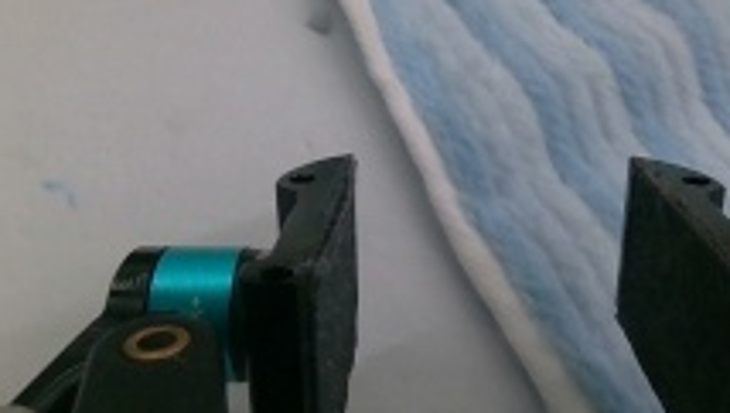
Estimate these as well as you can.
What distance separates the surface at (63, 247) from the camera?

The camera is 12 centimetres from the surface at (63, 247).

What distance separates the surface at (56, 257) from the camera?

The camera is 12 centimetres from the surface at (56, 257).

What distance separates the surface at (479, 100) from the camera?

The camera is 14 centimetres from the surface at (479, 100).

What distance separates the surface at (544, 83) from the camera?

The camera is 14 centimetres from the surface at (544, 83).

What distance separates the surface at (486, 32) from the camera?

The camera is 15 centimetres from the surface at (486, 32).

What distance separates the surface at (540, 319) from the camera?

The camera is 12 centimetres from the surface at (540, 319).

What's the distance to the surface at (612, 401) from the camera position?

Estimated at 11 centimetres.

